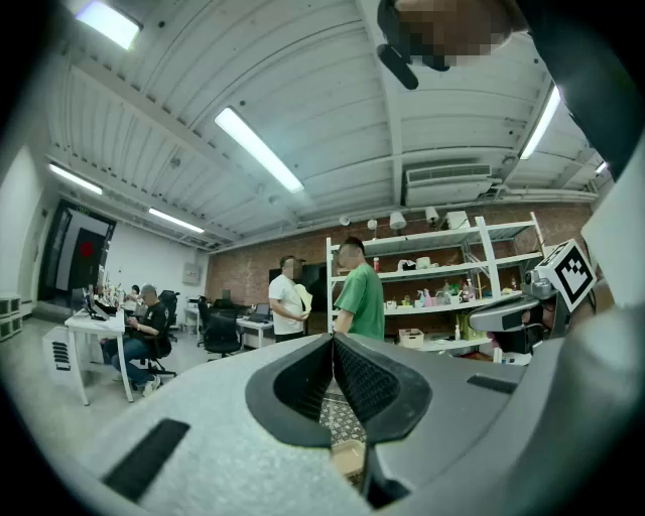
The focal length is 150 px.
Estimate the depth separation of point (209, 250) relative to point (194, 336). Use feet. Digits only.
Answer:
3.3
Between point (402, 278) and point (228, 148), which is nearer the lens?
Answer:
point (228, 148)
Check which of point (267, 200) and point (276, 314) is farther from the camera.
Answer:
point (267, 200)
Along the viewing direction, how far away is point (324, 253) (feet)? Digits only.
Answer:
8.9
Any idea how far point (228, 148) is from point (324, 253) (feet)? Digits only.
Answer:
7.0
